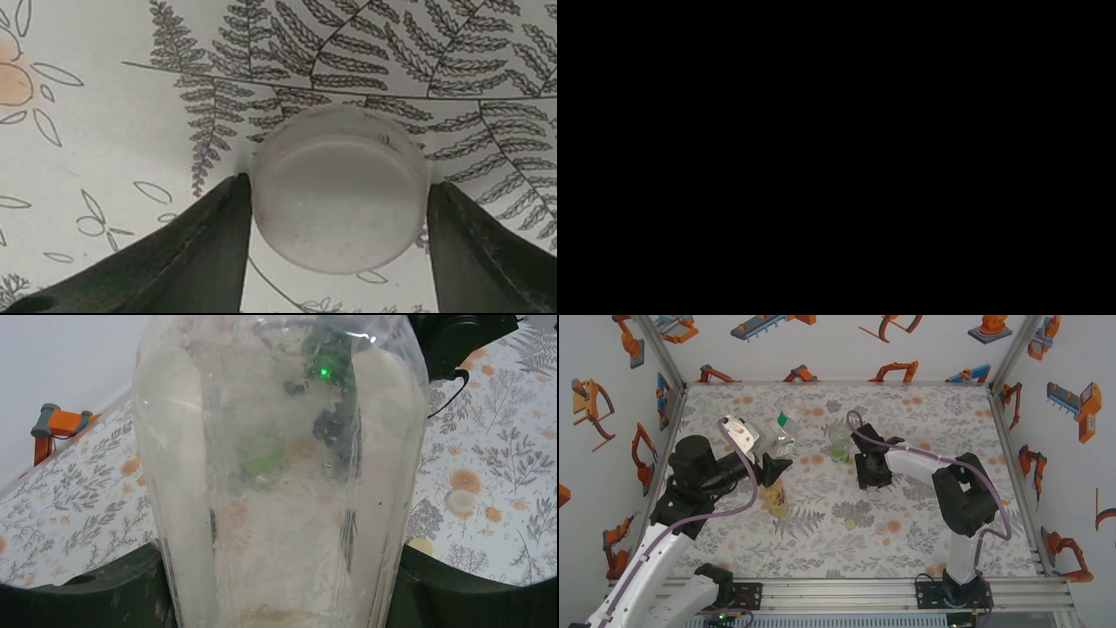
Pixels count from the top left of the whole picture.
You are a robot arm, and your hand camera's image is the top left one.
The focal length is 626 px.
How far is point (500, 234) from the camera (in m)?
0.105
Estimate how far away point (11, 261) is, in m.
0.163
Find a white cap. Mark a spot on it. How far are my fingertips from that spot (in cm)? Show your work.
Where the fingertips would meet: pixel (336, 190), depth ≈ 14.9 cm
White cap: pixel (341, 188), depth ≈ 13.6 cm
Ahead = object depth − fingertip depth = 13.6 − 14.9 = -1.3 cm
Right of the fingertips ≈ 0.1 cm
Down from the fingertips ≈ -0.2 cm
Total distance = √(ahead² + right² + down²) = √((-1.3)² + 0.1² + (-0.2)²) = 1.3 cm
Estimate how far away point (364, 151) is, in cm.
13.4
